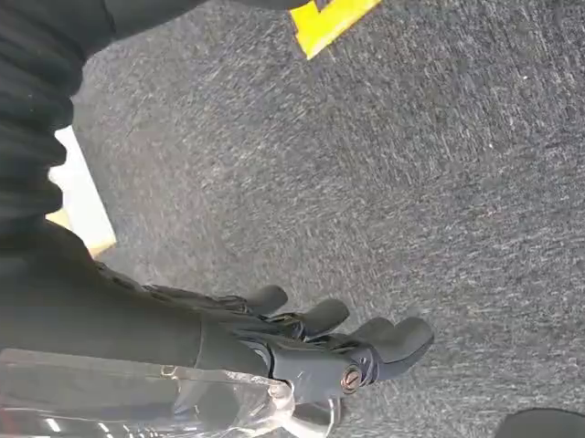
distance from camera to the spot at 500,149?
A) 103.5 centimeters
B) 60.1 centimeters
B) 60.1 centimeters
Is the spot at 452,220 nearer the camera than the spot at 318,99 is?
A) Yes
B) No
A) Yes
Estimate how far from the lens the spot at 458,250 is.
A) 103.8 centimeters
B) 69.1 centimeters
B) 69.1 centimeters
Can you estimate how far the spot at 368,125 is from the spot at 318,99?
A) 13.3 centimeters
B) 19.4 centimeters
C) 9.1 centimeters
D) 6.2 centimeters
A) 13.3 centimeters
Tell me the distance between the spot at 441,58 and the spot at 500,149.
A) 3.9 centimeters
B) 10.7 centimeters
C) 6.4 centimeters
D) 17.8 centimeters
D) 17.8 centimeters
What's the depth to the spot at 368,125?
A) 75.3 centimeters
B) 148.8 centimeters
A) 75.3 centimeters
Does the spot at 223,18 fall at a range of less than 180 centimeters from the camera?
A) Yes
B) No
A) Yes
